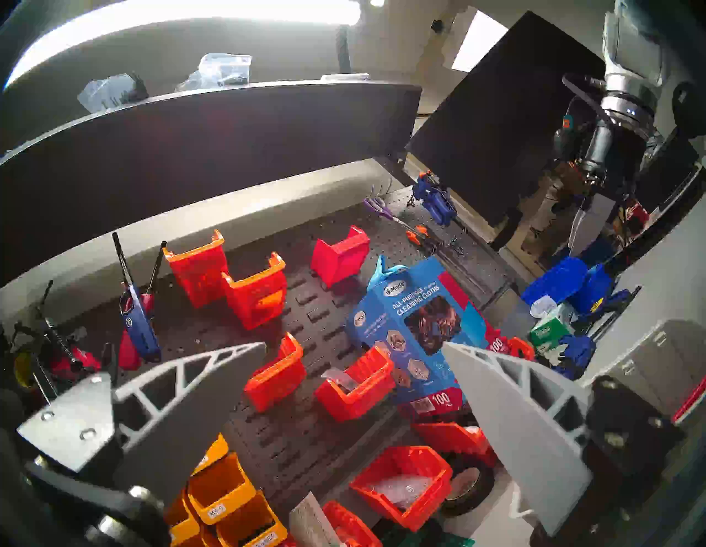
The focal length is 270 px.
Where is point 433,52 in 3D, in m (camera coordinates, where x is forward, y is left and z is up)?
(1.053, -0.361, 0.985)

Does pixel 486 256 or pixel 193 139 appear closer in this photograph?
pixel 193 139

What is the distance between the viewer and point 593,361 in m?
0.475

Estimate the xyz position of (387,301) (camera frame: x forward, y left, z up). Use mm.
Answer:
(451, -60, -47)

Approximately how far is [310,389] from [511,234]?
801mm

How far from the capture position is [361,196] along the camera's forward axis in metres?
1.104

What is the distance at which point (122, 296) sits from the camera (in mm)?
404

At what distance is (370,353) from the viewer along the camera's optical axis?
18.18 inches

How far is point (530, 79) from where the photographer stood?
63.3 centimetres

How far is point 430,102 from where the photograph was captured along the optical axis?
47.03 inches

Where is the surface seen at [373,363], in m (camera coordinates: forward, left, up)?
(0.464, -0.038, -0.157)

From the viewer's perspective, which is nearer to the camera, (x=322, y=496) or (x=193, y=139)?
(x=322, y=496)

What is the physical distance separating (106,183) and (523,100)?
1050mm

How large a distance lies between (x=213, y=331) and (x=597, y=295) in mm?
970

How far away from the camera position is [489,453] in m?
0.444

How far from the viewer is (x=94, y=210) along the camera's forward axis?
19.50 inches

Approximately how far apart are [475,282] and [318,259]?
499 millimetres

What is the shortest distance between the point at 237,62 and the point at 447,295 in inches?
25.73

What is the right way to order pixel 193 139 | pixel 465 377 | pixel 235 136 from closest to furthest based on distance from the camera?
pixel 465 377 < pixel 193 139 < pixel 235 136

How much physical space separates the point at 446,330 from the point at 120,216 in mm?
756

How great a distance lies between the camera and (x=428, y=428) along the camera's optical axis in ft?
1.496

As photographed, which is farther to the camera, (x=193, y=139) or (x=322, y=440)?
(x=193, y=139)

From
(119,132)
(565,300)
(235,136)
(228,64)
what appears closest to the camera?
(119,132)
